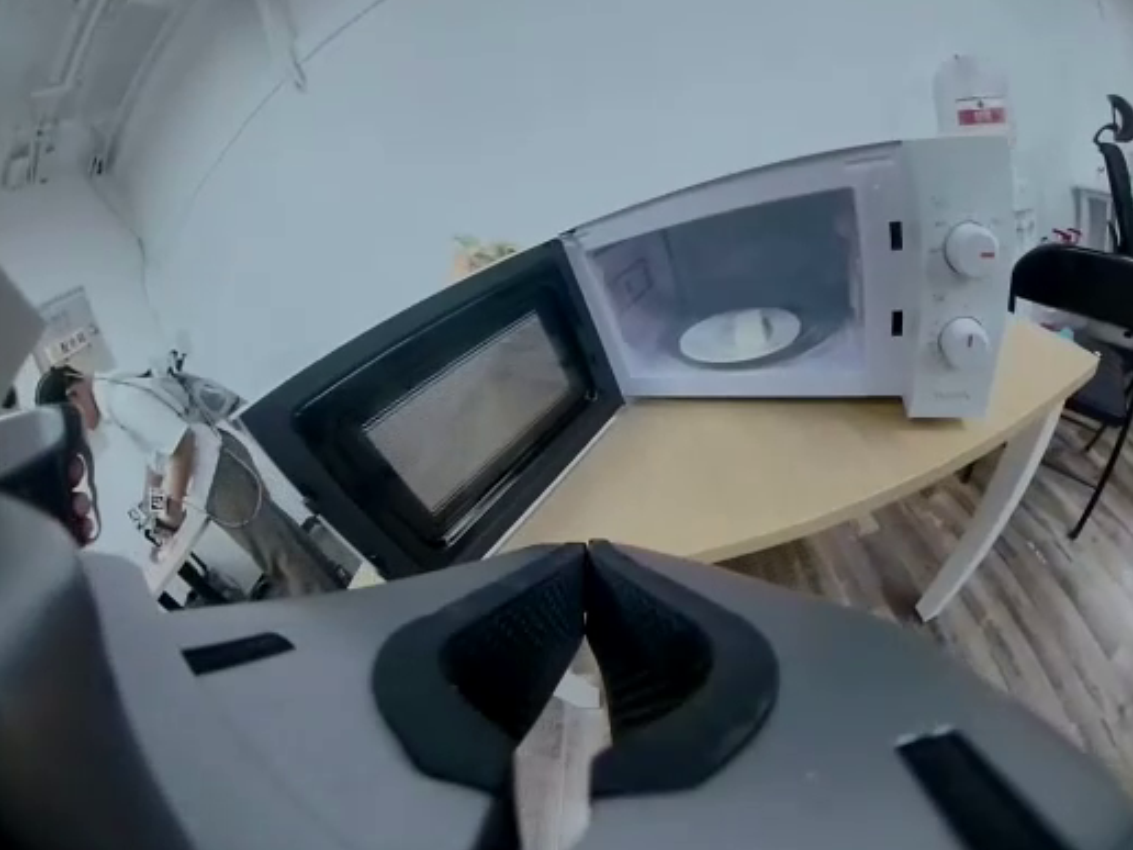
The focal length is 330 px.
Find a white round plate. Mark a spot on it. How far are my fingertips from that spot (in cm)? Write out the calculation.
Where the fingertips would meet: at (568, 534), depth ≈ 10.7 cm
White round plate: at (743, 337), depth ≈ 37.6 cm
Ahead = object depth − fingertip depth = 37.6 − 10.7 = 26.9 cm
Right of the fingertips ≈ 19.2 cm
Down from the fingertips ≈ -10.3 cm
Straight-line distance = √(ahead² + right² + down²) = √(26.9² + 19.2² + (-10.3)²) = 34.6 cm
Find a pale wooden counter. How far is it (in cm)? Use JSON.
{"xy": [763, 473], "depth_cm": 28.1}
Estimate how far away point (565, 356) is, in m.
0.389
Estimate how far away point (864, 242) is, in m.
0.215
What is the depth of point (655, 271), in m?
0.556
